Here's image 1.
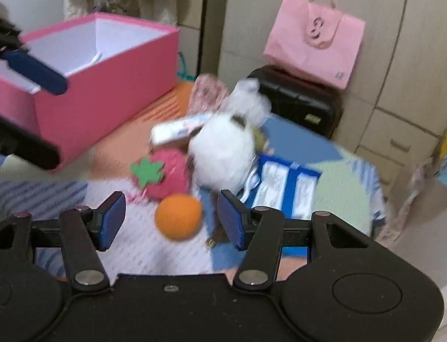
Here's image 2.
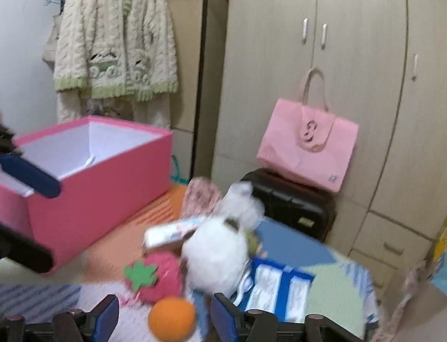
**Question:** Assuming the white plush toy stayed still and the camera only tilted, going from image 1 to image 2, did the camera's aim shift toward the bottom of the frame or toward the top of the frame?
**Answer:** Toward the top of the frame

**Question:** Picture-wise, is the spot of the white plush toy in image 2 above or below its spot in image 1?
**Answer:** Below

